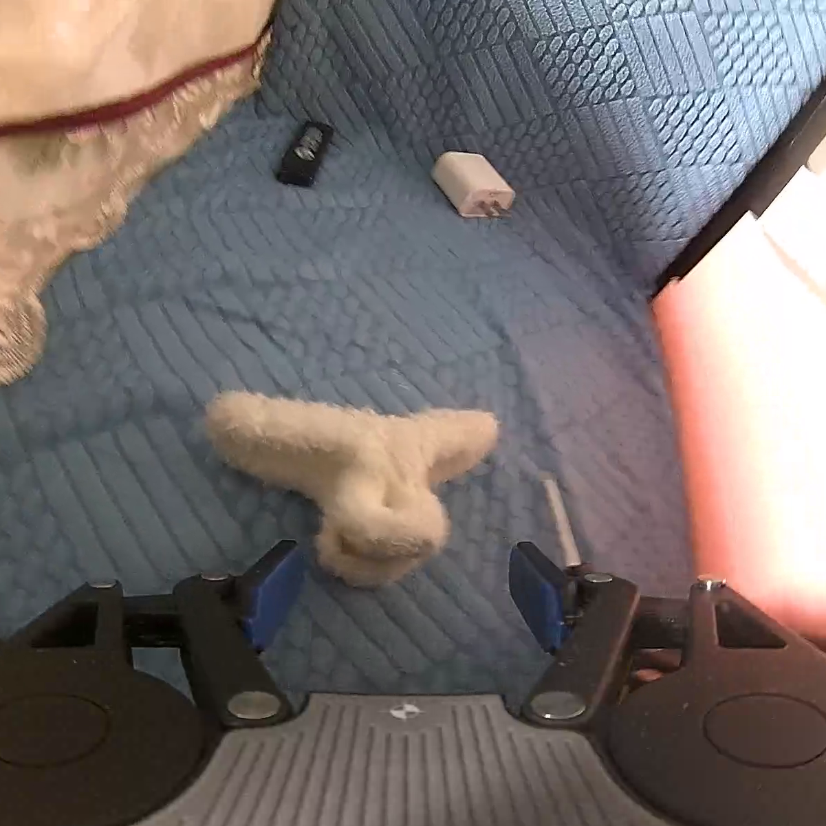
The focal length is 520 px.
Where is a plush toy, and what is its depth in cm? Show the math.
Pixel: (372, 470)
Edges: (340, 577), (353, 409)
Apparent span = sqrt((353 - 340)**2 + (577 - 409)**2) = 169 px
True span ~ 5.7 cm
Distance from the camera = focal length * true span / apparent span = 520 * 5.7 / 169 = 17.5 cm
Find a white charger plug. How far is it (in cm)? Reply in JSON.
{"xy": [468, 178], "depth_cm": 32.2}
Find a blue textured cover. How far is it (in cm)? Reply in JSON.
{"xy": [624, 119], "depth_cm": 29.3}
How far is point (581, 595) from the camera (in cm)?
10.5
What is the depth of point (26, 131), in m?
0.12
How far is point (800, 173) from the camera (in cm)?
26.8
